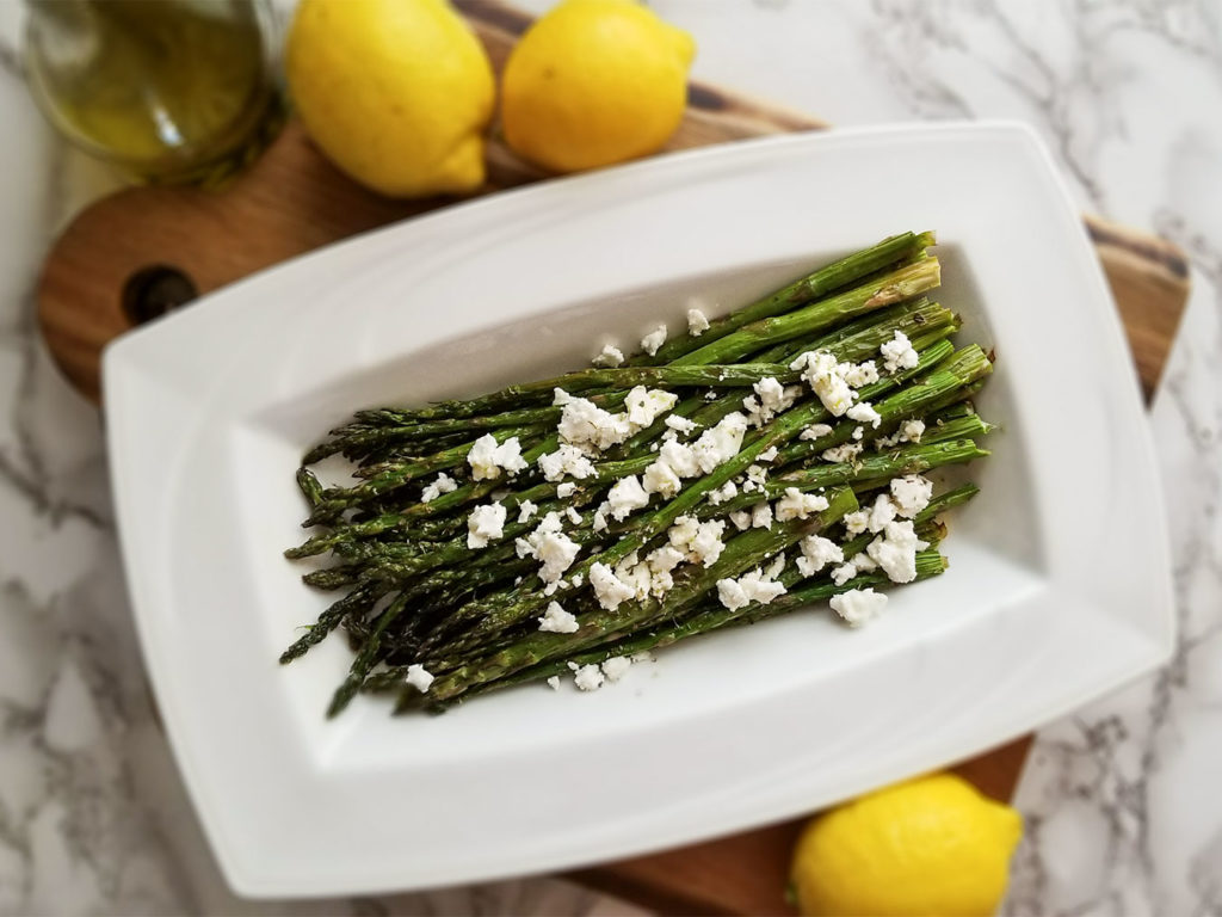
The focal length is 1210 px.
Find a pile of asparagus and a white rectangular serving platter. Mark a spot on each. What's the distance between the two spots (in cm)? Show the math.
Pile of asparagus: pixel (711, 385), depth ≈ 39.3 cm
White rectangular serving platter: pixel (705, 695), depth ≈ 38.4 cm
Gap in the image plane ≈ 9.9 cm
Depth gap = 39.3 − 38.4 = 0.9 cm
Straight-line distance = √(gap in the image plane² + depth gap²) = √(9.9² + 0.9²) = 9.9 cm
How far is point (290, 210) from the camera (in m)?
0.41
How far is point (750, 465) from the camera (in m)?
0.39
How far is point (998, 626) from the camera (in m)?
0.38
